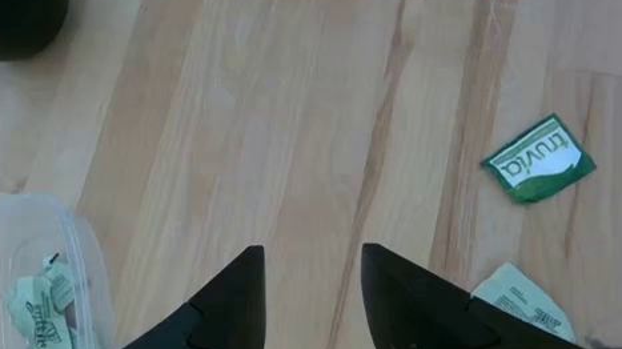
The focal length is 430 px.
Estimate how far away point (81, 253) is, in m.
0.29
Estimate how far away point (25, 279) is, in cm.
28.2
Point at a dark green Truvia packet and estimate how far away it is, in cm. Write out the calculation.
Location: (540, 157)
Edge pixels: (504, 189), (576, 139)
Size in pixels = √((576 - 504)² + (189 - 139)²) = 88 px
True size ≈ 5.2 cm
Distance from the camera = focal length × true size / size in pixels = 430 × 5.2 / 88 = 25.4 cm
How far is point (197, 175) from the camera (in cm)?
28.7
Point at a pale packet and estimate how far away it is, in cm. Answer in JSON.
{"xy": [522, 299], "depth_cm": 23.4}
